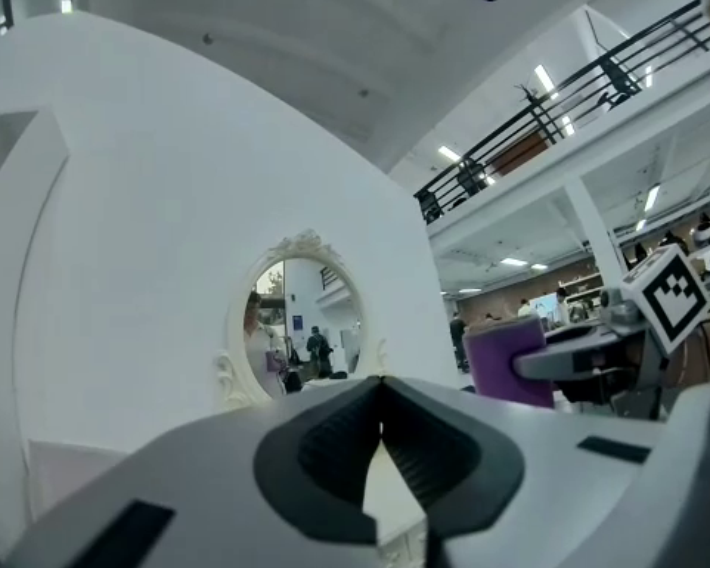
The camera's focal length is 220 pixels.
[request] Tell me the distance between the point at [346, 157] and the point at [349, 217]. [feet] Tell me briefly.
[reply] About 1.5 feet apart.
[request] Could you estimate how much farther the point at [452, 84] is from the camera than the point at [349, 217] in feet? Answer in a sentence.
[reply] It's 5.9 feet farther away.
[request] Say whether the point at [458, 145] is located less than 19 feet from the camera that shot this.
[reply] Yes
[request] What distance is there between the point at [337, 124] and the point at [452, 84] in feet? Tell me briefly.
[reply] ~8.0 feet
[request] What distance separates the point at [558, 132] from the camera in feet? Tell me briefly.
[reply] Estimated at 6.1 feet.
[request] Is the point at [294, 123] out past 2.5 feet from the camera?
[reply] Yes
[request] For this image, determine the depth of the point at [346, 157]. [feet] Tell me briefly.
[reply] Around 3.9 feet.
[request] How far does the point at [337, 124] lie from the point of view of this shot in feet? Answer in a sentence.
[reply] I'd say 13.3 feet.
